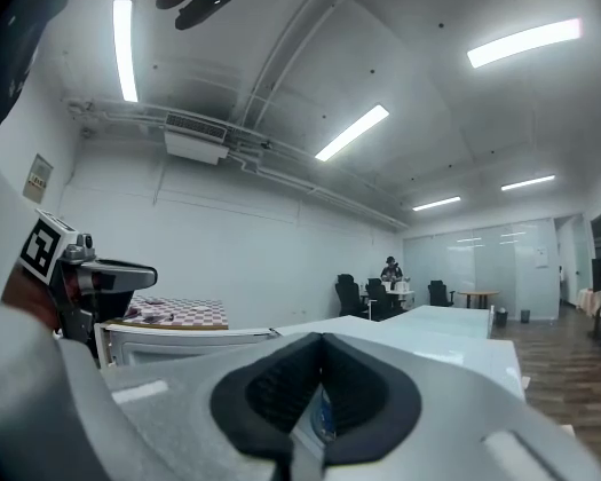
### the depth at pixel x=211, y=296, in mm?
Estimated at 2771 millimetres.

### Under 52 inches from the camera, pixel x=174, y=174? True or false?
false

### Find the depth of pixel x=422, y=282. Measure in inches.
That's 180.6 inches.

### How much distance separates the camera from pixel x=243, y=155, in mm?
2721 millimetres.

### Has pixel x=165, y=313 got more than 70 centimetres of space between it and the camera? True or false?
true

